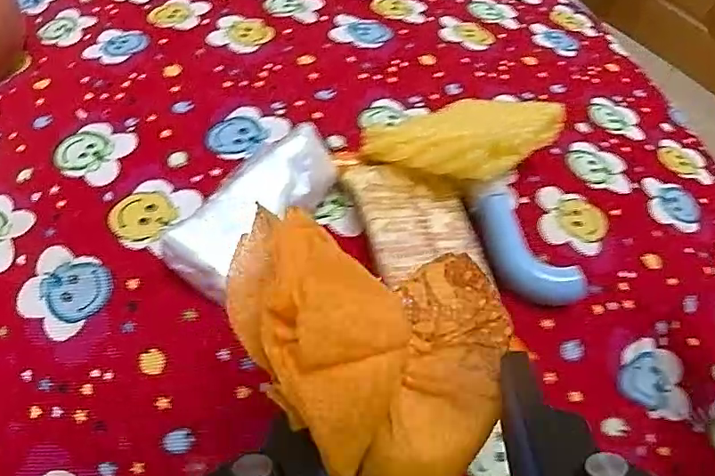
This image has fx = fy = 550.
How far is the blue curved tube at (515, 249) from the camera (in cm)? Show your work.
Real span ≈ 5.8 cm
Edge pixels: (469, 201), (567, 304)
Span in the image = √((567 − 469)² + (304 − 201)²) = 142 px
Depth = focal length × real span ÷ span in the image = 550 × 5.8 ÷ 142 = 22.5 cm
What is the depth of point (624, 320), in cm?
22.2
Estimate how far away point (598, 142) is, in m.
0.302
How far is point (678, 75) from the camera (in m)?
1.694
